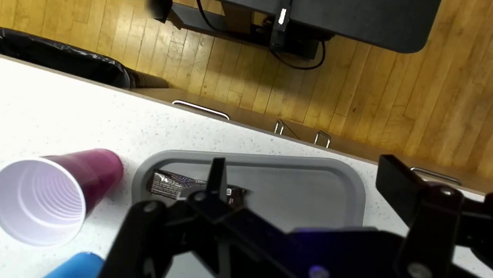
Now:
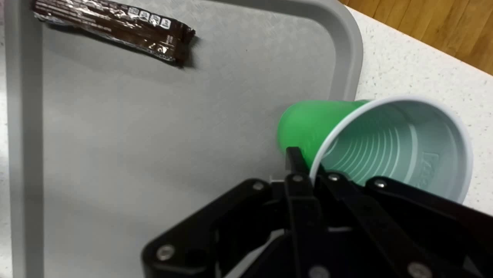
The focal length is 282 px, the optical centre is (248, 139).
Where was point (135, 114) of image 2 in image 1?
hidden
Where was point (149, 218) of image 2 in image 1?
out of view
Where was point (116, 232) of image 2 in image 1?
out of view
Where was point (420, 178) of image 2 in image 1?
out of view
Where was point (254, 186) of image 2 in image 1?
on the gripper
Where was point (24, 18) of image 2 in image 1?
[144, 195]
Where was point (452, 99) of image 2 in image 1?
hidden
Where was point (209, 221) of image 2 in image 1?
on the gripper
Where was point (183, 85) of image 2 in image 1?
hidden
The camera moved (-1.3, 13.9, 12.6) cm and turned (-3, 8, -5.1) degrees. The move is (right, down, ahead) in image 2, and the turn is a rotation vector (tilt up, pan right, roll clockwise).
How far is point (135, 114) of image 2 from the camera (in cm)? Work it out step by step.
In image 1: hidden, so can't triangulate
Depth by eye ≈ 26.5 cm
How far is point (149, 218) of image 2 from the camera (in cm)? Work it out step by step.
In image 1: out of view, so can't triangulate
Depth by eye ≈ 28.9 cm
